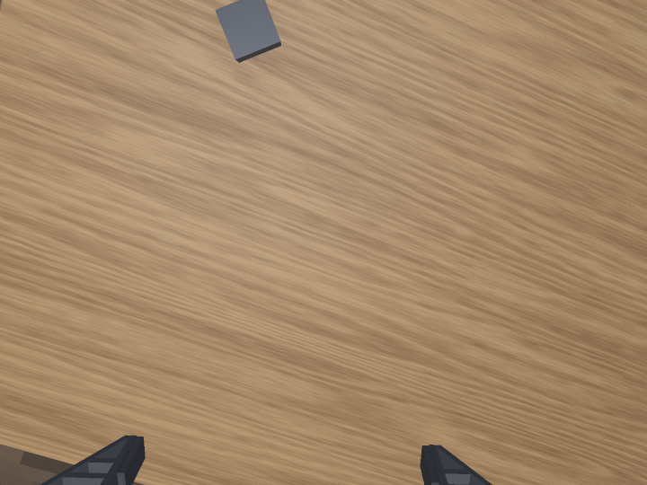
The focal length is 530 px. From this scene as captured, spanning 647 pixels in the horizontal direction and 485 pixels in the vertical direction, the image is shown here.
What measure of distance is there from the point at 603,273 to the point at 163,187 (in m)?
0.420

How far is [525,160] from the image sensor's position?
0.479 meters

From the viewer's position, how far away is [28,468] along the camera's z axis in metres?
1.533

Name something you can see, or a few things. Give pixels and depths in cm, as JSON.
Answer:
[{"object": "block", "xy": [248, 28], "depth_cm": 40.0}]

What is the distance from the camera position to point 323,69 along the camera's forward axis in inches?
17.59

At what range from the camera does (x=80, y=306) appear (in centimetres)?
48.7

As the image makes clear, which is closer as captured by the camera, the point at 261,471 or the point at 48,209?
the point at 48,209

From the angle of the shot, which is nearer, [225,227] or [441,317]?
[225,227]

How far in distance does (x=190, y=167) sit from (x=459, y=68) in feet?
0.808

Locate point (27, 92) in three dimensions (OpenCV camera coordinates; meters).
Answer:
(-0.242, -0.123, 0.436)

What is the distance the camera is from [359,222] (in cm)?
48.4

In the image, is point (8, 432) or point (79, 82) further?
point (8, 432)

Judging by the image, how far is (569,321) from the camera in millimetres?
525

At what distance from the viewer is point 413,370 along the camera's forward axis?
52.8 cm

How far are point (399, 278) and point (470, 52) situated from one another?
0.208 m

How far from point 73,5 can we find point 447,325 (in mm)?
428

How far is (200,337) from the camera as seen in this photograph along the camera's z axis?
0.503 meters

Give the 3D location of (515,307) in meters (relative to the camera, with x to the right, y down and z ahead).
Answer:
(0.186, 0.063, 0.517)
